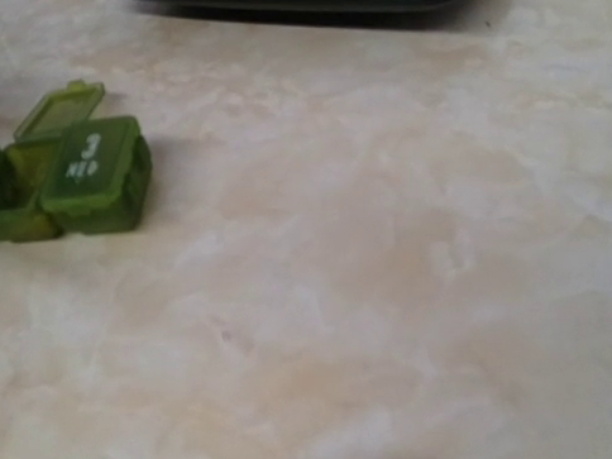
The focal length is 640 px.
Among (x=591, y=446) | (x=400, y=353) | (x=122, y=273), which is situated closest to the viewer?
(x=591, y=446)

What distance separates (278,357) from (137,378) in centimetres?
4.1

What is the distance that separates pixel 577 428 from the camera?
14.5cm

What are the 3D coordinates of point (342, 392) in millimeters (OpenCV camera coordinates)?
(9, 42, 163)

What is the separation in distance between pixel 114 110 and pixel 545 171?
0.577 feet

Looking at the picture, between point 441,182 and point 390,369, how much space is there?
0.071 m

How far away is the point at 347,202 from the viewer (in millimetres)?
208

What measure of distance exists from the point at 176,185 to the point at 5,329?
77 mm

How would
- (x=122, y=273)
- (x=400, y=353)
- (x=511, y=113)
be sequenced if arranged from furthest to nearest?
(x=511, y=113) → (x=122, y=273) → (x=400, y=353)

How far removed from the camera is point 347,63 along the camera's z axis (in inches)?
10.35

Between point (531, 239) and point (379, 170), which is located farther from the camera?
point (379, 170)

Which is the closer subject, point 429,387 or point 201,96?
point 429,387

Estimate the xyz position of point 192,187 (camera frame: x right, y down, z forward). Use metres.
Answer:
(-0.040, -0.015, 0.226)

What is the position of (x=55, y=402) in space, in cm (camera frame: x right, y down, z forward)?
(-7.2, 5.0, 17.4)

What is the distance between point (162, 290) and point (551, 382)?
116 millimetres

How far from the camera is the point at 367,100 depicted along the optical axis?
0.243 metres

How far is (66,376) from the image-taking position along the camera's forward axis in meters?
0.179

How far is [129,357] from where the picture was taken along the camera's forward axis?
0.593 feet

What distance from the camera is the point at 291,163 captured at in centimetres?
22.6

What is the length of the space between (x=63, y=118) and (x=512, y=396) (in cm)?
19.6

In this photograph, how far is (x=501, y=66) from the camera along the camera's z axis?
0.246 m

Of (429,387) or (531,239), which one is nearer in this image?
(429,387)

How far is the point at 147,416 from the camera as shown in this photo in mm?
167
